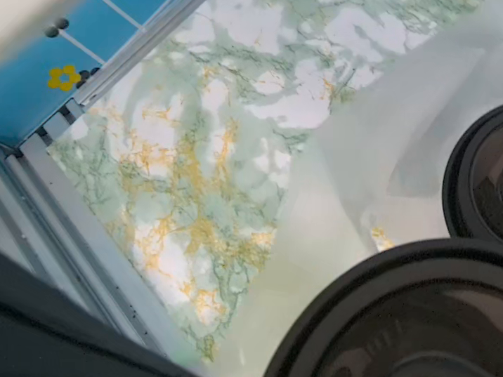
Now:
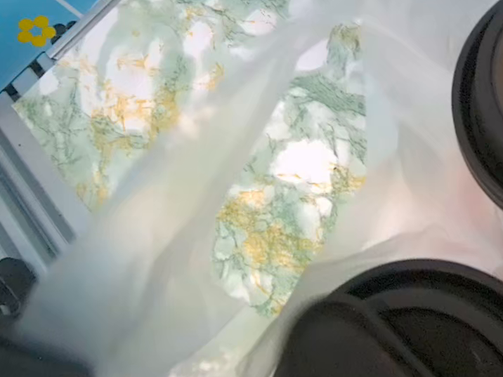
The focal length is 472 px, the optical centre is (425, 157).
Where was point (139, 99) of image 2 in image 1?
[162, 147]
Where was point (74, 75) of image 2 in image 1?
[102, 123]
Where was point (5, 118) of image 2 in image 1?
[37, 158]
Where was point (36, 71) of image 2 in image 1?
[66, 116]
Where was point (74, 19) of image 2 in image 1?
[98, 66]
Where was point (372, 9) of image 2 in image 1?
[368, 75]
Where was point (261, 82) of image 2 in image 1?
[271, 136]
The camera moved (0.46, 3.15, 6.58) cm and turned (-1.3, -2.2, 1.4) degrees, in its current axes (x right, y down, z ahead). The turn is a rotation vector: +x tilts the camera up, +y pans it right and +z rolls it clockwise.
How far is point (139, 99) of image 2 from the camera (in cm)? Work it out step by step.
Same point in image 1: (162, 147)
Lens distortion: small
Without the rotation = (162, 147) rotated by (1.3, 2.2, -1.4) degrees = (185, 143)
Shift in x = 185 − 139 = 46 px
Pixels from centre = 185 − 425 = -240 px
Depth = (focal length × move right − pixels from centre × move ahead) / shift = (472 × 0.46 − (-240) × 6.58) / 46 = (217.12 − (-1579.2)) / 46 = 1796.32 / 46 = 39.1 cm
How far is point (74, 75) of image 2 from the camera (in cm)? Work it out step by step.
Same point in image 1: (102, 123)
Lens distortion: small, but non-square pixels can throw off triangulation
Estimated depth ≈ 41.6 cm
